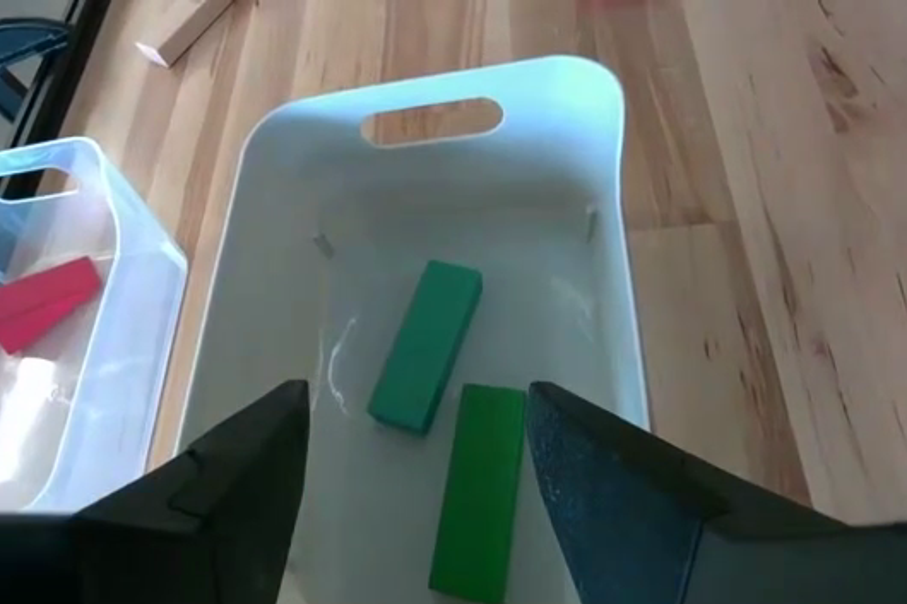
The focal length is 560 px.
Q: The red block at (40, 300) is on the left or the right of the end effector?
A: Left
Q: 10 in forward along the gripper axis — would that still leave it short of the red block at (40, 300)? Return a boolean.
A: False
